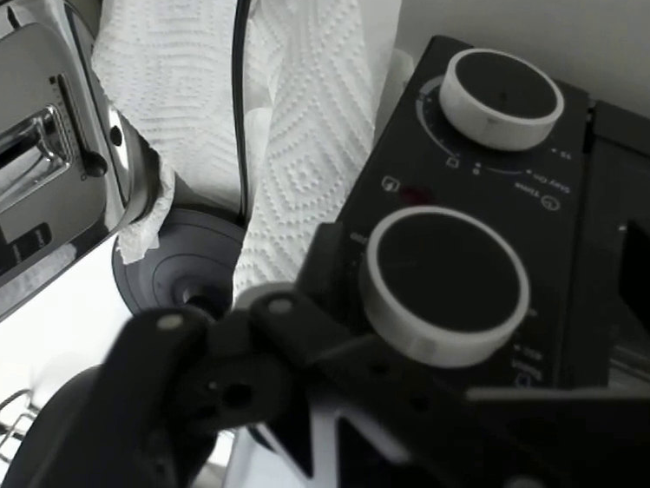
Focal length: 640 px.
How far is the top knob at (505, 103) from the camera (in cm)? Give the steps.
Real size ≈ 4.0 cm
Endpoints: (446, 74), (552, 127)
Size in pixels = √((552 - 446)² + (127 - 74)²) = 119 px
Depth = focal length · real size / size in pixels = 640 · 4.0 / 119 = 21.5 cm
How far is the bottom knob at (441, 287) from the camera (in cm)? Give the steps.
Real size ≈ 4.0 cm
Endpoints: (366, 249), (517, 325)
Size in pixels = √((517 - 366)² + (325 - 249)²) = 169 px
Depth = focal length · real size / size in pixels = 640 · 4.0 / 169 = 15.1 cm
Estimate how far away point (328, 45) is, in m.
0.236
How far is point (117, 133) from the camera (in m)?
0.331
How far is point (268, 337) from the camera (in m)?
0.111
